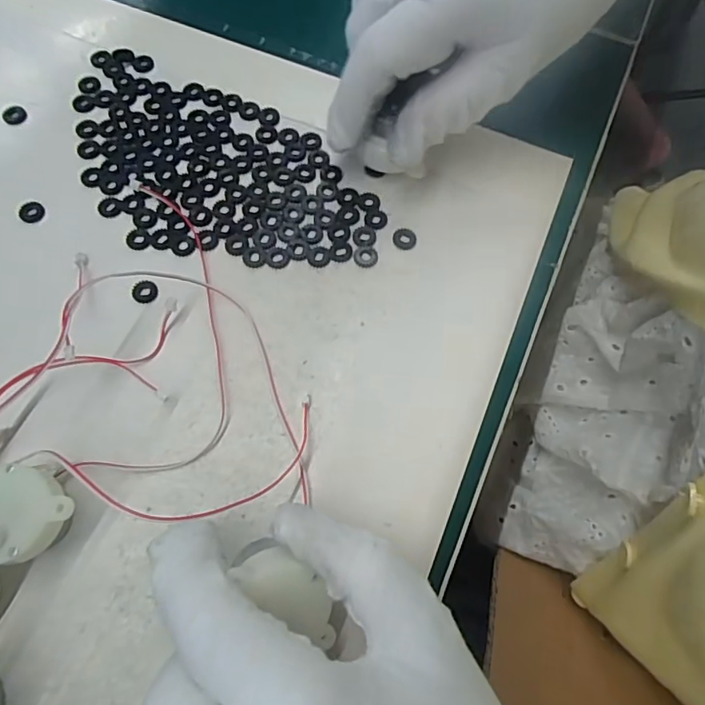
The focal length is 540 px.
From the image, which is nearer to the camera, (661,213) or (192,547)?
(192,547)

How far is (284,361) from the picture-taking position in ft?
0.74

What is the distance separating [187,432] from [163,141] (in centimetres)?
14.7

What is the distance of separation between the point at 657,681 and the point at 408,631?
20.5cm

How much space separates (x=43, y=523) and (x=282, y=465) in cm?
8.1

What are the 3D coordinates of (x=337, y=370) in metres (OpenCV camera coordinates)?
(-0.006, 0.008, 0.224)

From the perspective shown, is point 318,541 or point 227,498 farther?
point 227,498

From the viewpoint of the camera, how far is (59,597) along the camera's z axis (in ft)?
0.64

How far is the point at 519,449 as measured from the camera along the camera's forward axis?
367 millimetres

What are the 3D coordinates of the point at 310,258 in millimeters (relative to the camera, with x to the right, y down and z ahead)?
(-19, -42, 243)

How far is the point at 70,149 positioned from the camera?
0.26 meters

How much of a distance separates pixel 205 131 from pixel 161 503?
0.18 m

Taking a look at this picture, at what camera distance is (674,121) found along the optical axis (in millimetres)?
1091

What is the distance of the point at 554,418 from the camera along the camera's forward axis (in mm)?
343

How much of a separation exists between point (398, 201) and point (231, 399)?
0.394 feet

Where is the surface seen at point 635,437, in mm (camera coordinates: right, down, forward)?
(159, 48, 297)

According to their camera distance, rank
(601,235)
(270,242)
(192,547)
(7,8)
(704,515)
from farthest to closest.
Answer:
(601,235), (7,8), (270,242), (704,515), (192,547)

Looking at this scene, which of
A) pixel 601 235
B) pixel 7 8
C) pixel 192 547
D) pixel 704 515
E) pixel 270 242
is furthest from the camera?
pixel 601 235

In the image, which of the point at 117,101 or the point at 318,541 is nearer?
the point at 318,541

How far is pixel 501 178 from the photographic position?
26.2 cm

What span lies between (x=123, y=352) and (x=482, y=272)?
0.16m

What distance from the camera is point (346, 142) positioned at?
0.790ft

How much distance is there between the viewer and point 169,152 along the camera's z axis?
0.26 m
